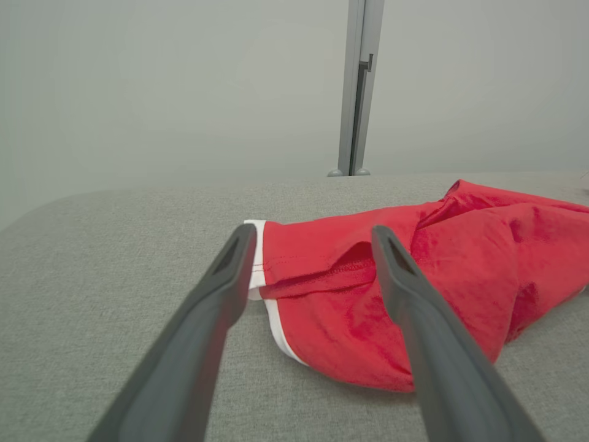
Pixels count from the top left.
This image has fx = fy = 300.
<question>Camera-to-pixel (117, 121) range? Roughly is fine. Tell me briefly.</question>
<answer>The camera is 25 inches from pixel (117, 121).</answer>
<question>Estimate the depth separation of pixel (200, 61) relative to pixel (287, 366). Roughly is fine. Tell me briefly.</question>
<answer>It's 15 inches deeper.</answer>
<question>please estimate depth for pixel (261, 318)
Roughly is fine. Tell me briefly.</question>
<answer>Somewhere near 9 inches.</answer>
<question>Estimate the camera's range to pixel (27, 112). Roughly is fine. Tell me briefly.</question>
<answer>The camera is 24 inches from pixel (27, 112).</answer>
